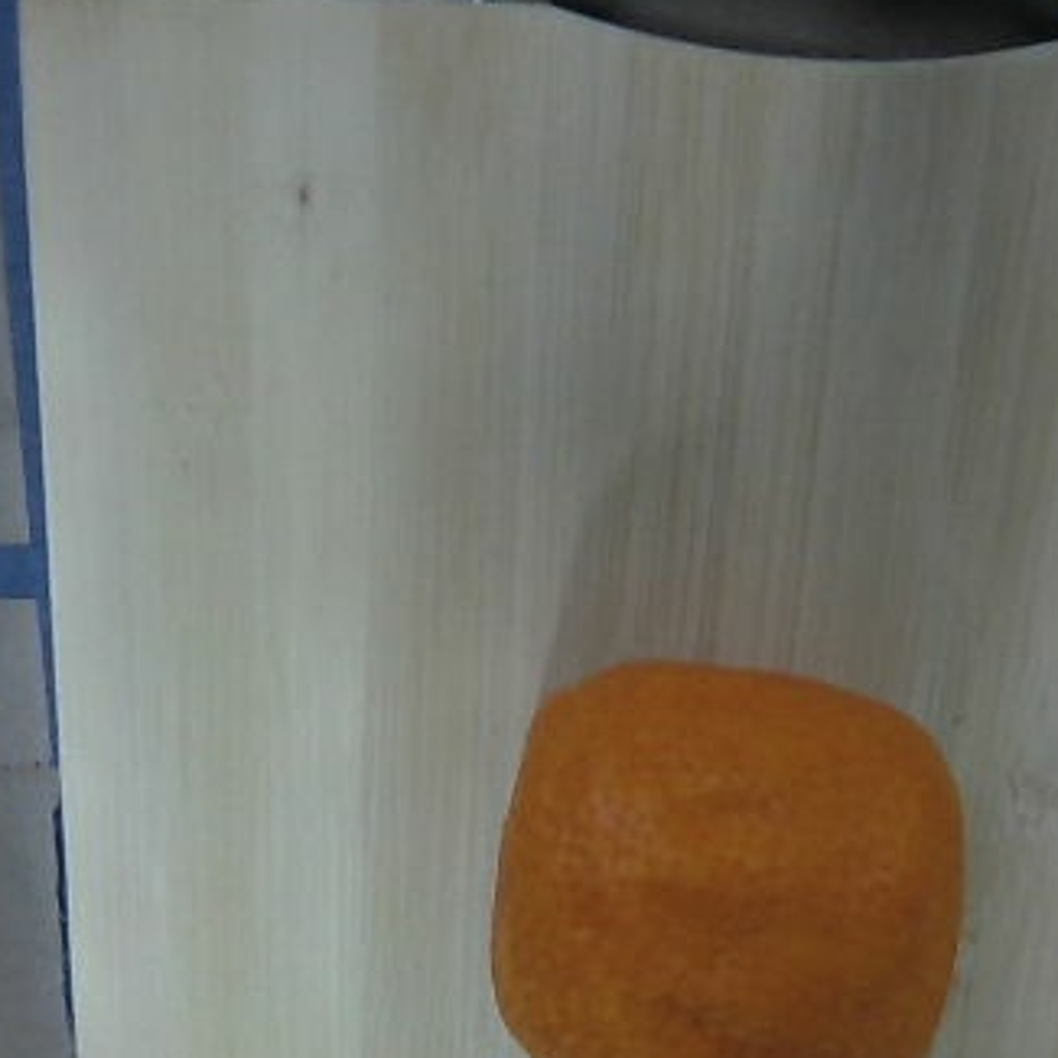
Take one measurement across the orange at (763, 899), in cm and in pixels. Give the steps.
True size ≈ 6.4 cm
Opposite edges: (499, 867), (958, 924)
Size in pixels = sqrt((958 - 499)^2 + (924 - 867)^2) = 463 px
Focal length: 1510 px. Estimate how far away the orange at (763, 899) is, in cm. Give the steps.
Depth = focal length * true size / size in pixels = 1510 * 6.4 / 463 = 20.9 cm
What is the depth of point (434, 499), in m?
0.243
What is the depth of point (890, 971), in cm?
20.1
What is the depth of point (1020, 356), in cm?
23.9
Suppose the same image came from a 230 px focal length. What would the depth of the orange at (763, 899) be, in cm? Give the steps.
Depth = focal length * true size / size in pixels = 230 * 6.4 / 463 = 3.2 cm
